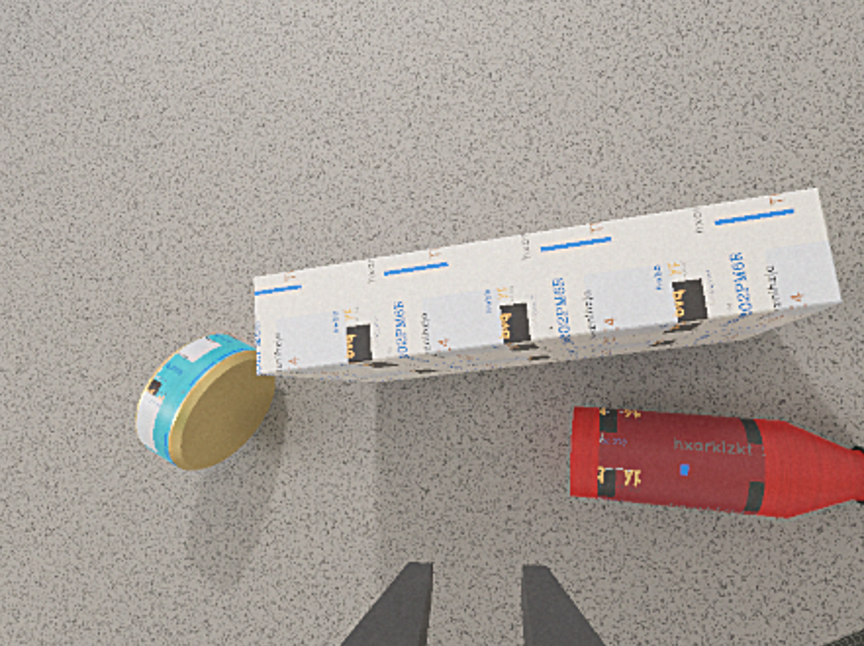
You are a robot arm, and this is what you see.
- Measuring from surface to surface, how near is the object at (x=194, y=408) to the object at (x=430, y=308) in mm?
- approx. 63 millimeters
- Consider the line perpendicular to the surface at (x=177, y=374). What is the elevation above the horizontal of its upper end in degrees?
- approx. 66 degrees
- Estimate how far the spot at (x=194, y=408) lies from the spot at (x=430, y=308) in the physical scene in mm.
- approx. 177 millimeters
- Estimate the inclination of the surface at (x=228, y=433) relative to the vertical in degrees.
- approx. 0 degrees
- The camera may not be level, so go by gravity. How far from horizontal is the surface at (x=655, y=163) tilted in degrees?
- approx. 0 degrees
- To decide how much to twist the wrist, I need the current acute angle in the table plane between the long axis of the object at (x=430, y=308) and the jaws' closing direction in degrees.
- approx. 7 degrees
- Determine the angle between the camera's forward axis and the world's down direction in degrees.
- approx. 19 degrees
